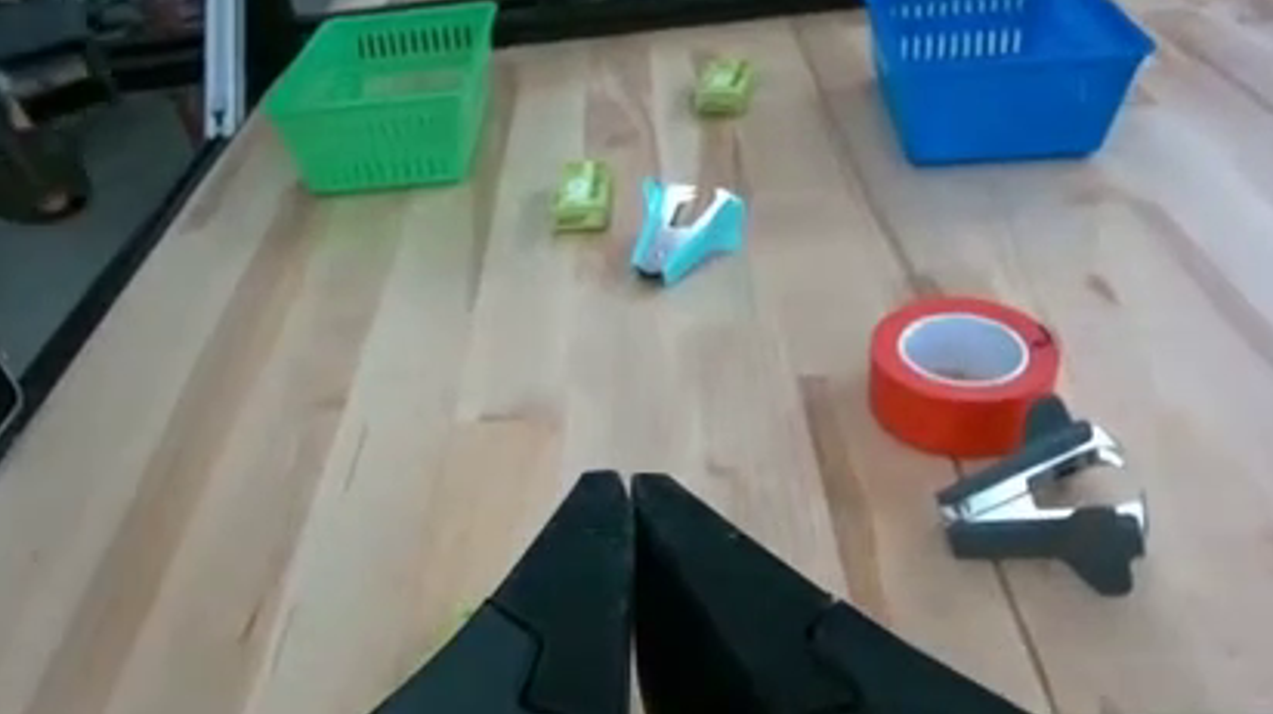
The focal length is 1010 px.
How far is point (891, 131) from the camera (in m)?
0.541
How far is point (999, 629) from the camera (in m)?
0.282
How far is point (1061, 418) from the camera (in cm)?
30.4
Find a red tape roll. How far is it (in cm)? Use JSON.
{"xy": [965, 357], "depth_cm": 35.0}
